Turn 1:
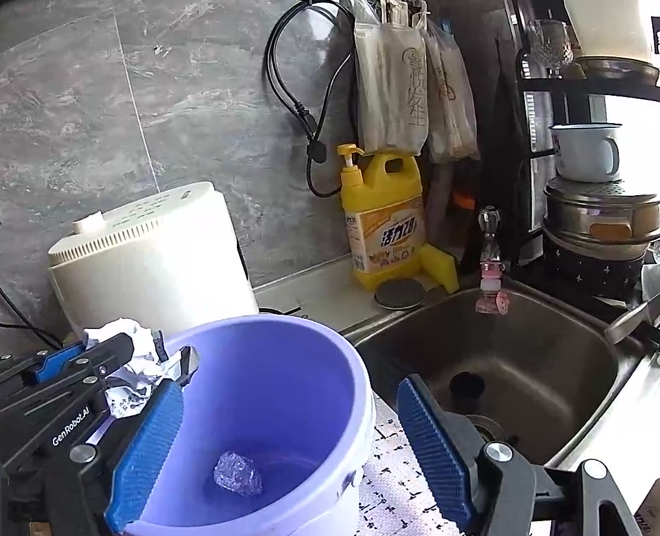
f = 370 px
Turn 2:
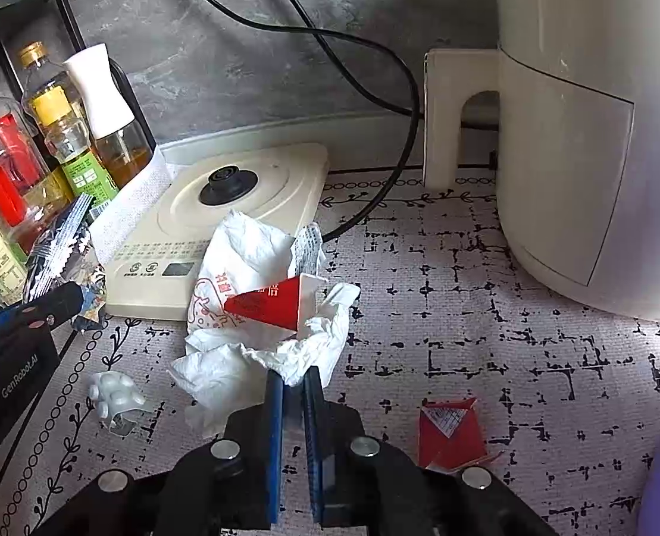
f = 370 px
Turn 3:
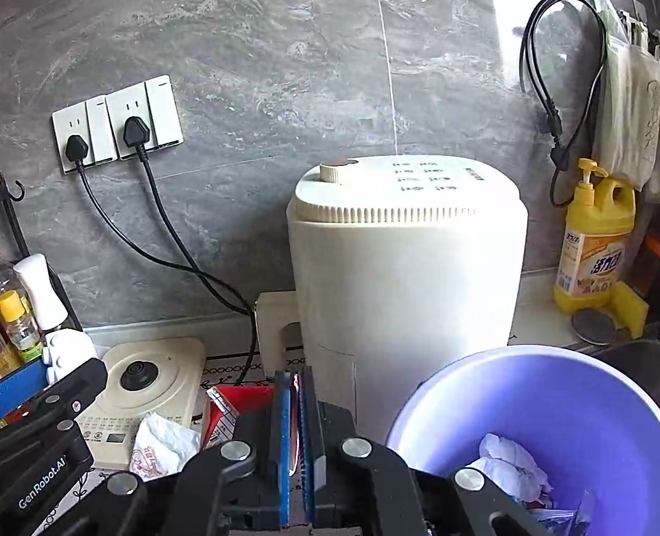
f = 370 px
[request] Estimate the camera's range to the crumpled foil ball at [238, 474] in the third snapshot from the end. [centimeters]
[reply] 29.1 cm.
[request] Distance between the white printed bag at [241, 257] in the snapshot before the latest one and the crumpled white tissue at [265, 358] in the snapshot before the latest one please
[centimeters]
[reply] 10.9 cm.
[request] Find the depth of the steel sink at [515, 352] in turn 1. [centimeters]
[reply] 54.7 cm.
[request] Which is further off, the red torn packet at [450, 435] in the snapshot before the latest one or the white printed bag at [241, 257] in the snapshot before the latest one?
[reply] The white printed bag.
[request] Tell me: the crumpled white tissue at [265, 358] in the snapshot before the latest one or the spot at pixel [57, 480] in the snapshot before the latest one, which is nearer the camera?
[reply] The crumpled white tissue at [265, 358] in the snapshot before the latest one.
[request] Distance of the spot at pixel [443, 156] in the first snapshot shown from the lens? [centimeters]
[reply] 60.1 cm.
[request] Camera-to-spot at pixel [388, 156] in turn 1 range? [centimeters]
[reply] 56.8 cm.
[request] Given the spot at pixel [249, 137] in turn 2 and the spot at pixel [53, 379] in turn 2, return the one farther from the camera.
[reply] The spot at pixel [249, 137] in turn 2.
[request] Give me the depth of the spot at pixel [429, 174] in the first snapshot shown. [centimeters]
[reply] 63.8 cm.
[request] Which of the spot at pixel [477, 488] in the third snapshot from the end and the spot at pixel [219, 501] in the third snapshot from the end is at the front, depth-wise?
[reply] The spot at pixel [477, 488] in the third snapshot from the end.
